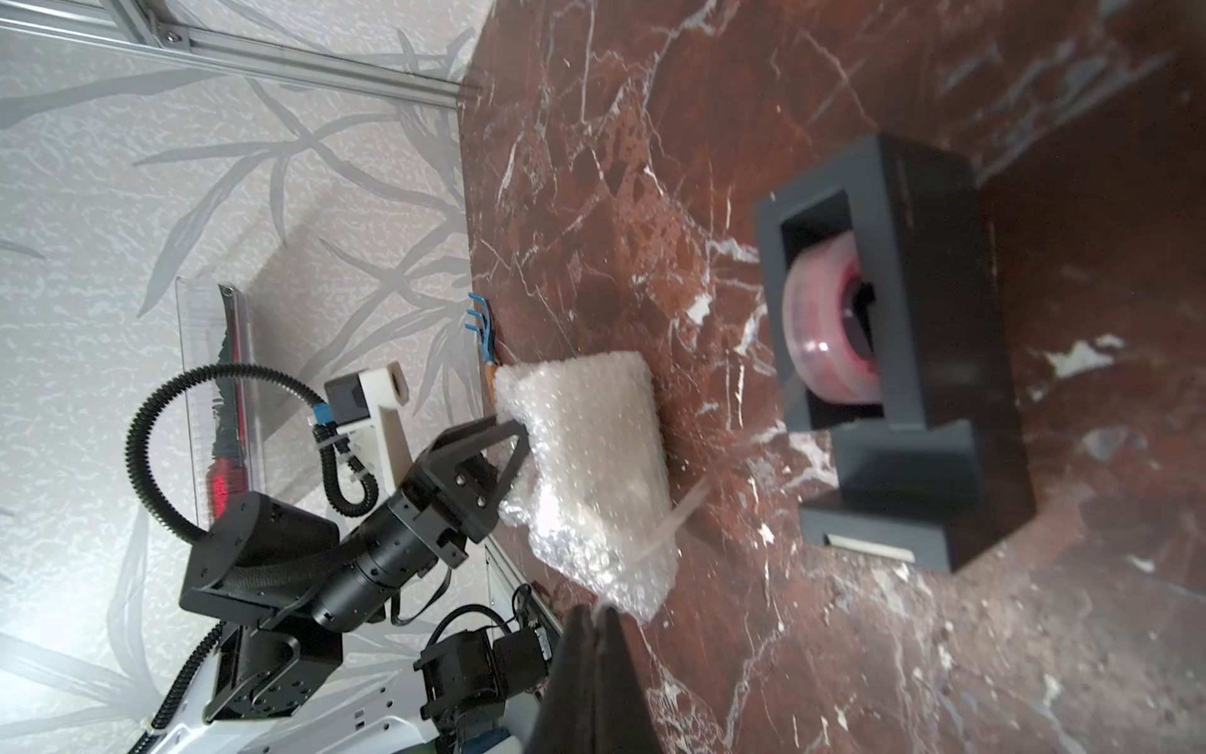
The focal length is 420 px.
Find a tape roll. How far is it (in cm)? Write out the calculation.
Position in the image: (824, 318)
Edge pixels: (823, 241), (836, 403)
Span in the image = sqrt((836 - 823)**2 + (403 - 241)**2) = 163 px
Physical span ~ 4.6 cm
Distance = focal length * physical span / span in the image = 420 * 4.6 / 163 = 11.9 cm
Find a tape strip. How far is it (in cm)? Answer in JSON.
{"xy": [673, 523], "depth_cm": 27.4}
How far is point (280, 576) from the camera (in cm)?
25.9
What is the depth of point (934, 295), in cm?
11.7
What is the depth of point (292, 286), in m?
0.663
